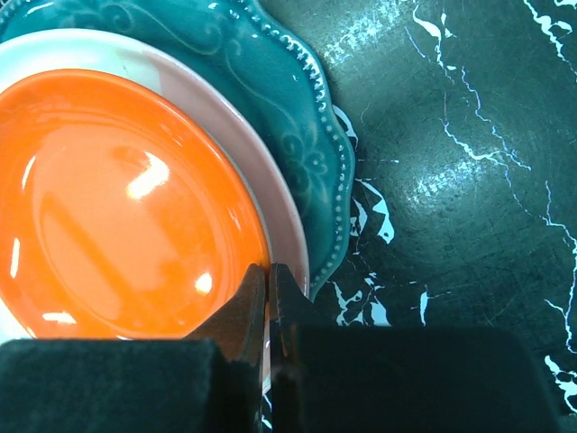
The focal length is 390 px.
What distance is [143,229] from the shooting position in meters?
0.179

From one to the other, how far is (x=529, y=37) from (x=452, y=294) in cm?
12.0

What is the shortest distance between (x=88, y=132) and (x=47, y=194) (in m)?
0.042

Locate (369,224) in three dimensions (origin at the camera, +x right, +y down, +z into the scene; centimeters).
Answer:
(4.0, 0.4, 19.7)

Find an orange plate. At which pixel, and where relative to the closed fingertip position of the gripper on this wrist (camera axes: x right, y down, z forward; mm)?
[99,198], offset (-81, -29, 30)

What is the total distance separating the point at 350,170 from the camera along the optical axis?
168 mm

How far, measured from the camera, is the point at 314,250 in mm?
182

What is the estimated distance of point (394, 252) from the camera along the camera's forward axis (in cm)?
19.9

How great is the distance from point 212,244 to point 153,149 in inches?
1.87

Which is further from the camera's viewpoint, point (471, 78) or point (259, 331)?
point (471, 78)

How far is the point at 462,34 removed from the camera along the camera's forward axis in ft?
0.545

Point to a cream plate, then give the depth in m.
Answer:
[279,207], 0.155 m

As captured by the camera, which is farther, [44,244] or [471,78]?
[44,244]

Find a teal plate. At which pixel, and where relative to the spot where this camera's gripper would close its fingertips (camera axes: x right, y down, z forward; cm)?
(288, 99), offset (0.7, -7.0, 1.8)

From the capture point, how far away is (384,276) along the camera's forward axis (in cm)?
20.4

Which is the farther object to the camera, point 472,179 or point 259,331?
point 472,179

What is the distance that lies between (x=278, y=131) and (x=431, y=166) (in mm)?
73

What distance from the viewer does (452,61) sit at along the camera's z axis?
0.557ft

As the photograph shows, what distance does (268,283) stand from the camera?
134 mm

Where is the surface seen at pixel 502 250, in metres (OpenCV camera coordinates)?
(0.102, 0.016, 0.188)
